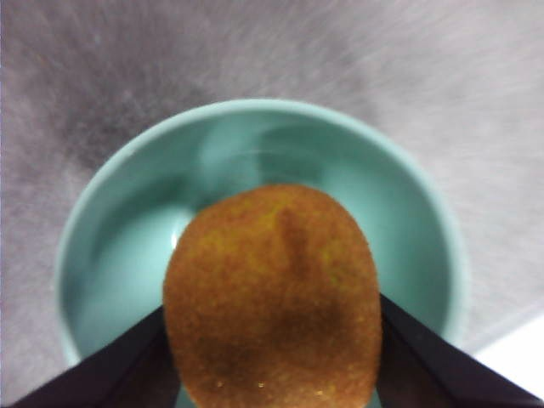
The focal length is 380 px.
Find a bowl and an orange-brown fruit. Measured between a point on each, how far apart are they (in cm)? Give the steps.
Bowl: at (218, 150), depth ≈ 13.4 cm
Orange-brown fruit: at (273, 297), depth ≈ 8.0 cm
Gap across the image ≈ 4.3 cm
Depth gap = 13.4 - 8.0 = 5.4 cm
Total distance = sqrt(gap across the image^2 + depth gap^2) = sqrt(4.3^2 + 5.4^2) = 6.9 cm
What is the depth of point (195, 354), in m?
0.082
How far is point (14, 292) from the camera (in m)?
0.174
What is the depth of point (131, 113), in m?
0.157
